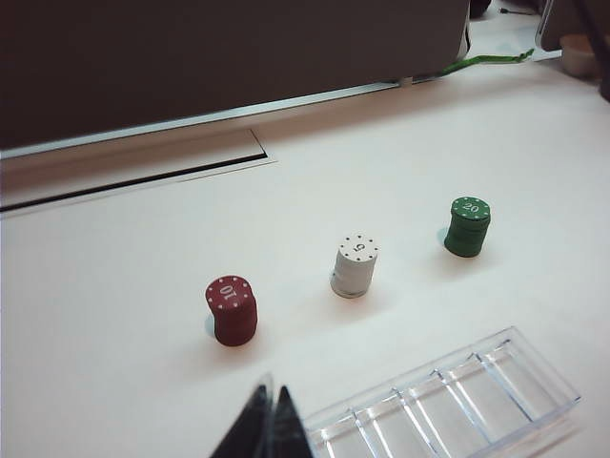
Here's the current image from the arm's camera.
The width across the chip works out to 38 mm.
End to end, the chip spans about 64 mm.
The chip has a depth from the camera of 456 mm.
